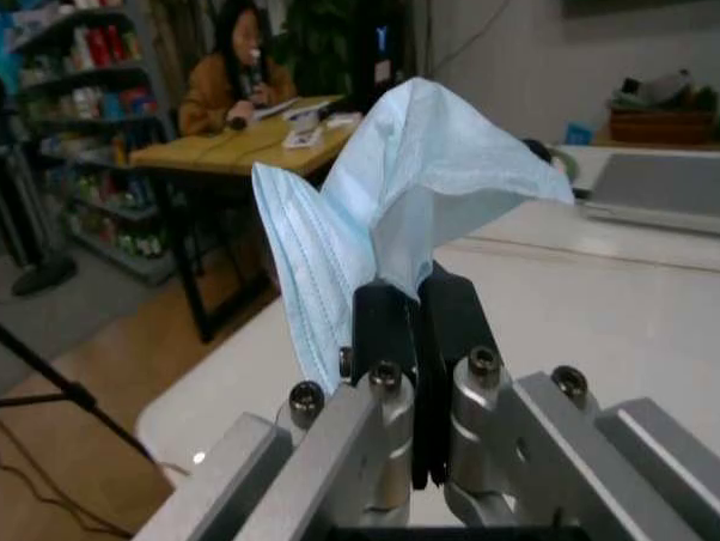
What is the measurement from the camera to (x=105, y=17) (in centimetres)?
228.8

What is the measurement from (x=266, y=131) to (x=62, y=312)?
74.32 inches

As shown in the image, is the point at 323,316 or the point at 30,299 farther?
the point at 30,299

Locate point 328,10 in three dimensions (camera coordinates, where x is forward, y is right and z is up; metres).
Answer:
(2.282, -0.187, 1.155)

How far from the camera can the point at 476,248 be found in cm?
55.7

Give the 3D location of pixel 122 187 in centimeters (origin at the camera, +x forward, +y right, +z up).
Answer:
(272.1, -166.7, 43.8)

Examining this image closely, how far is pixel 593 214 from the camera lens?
0.548 meters

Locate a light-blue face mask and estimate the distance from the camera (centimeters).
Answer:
(391, 206), 12.3 centimeters

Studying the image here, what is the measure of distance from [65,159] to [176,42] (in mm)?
1181

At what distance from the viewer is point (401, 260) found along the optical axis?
121 millimetres

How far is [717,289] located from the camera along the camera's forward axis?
1.328 ft

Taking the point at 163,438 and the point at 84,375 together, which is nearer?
the point at 163,438

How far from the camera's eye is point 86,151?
2.845 m

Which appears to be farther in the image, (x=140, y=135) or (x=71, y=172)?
(x=71, y=172)

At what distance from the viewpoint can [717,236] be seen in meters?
0.467

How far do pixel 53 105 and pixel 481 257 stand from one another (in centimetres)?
380.6

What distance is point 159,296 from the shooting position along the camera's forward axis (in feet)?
7.925

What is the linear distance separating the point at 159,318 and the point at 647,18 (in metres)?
2.826
